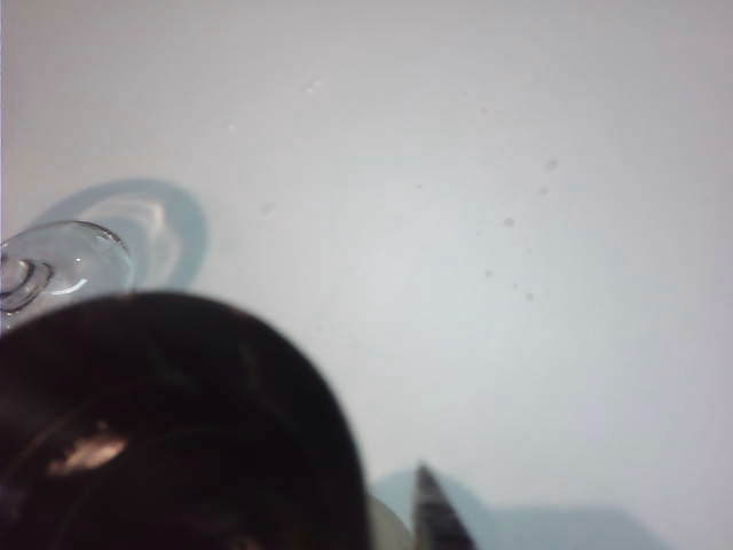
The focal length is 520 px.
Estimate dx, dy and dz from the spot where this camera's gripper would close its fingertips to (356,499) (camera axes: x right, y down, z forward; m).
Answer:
(0.004, 0.029, 0.058)

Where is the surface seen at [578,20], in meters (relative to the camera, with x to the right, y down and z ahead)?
(0.102, -0.126, 0.260)

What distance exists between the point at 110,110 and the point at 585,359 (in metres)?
0.243

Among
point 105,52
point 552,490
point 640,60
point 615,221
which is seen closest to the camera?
point 552,490

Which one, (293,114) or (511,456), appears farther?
(293,114)

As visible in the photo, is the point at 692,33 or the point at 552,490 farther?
the point at 692,33

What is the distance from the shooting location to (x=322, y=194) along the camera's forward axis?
8.54 inches

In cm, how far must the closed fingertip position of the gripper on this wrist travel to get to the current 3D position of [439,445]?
7.2

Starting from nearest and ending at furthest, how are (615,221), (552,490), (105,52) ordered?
(552,490) → (615,221) → (105,52)

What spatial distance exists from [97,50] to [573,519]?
0.314 metres

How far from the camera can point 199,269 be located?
0.202 m

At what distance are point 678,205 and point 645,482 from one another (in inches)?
4.12

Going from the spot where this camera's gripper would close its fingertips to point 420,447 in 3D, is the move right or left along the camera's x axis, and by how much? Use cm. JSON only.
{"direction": "right", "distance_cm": 2.4}

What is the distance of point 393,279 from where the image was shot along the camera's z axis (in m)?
0.192

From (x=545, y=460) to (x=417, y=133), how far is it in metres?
0.143

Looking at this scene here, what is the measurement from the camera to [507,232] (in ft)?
0.650

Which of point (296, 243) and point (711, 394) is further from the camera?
point (296, 243)

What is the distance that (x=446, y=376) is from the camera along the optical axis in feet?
0.560

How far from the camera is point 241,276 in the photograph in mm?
199

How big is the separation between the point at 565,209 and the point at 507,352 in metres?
0.065

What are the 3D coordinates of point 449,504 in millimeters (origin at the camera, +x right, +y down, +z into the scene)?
(12, 38, 85)

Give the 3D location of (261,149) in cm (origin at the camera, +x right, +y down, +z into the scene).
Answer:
(-5.0, -5.6, 23.4)

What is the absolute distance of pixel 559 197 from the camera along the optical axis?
20.4 centimetres

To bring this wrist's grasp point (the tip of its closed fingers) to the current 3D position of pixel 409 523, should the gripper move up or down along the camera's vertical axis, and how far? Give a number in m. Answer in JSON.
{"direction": "down", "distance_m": 0.033}

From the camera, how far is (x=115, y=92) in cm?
26.6

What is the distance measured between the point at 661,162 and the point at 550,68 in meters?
0.070

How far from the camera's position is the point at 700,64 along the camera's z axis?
23.6 cm
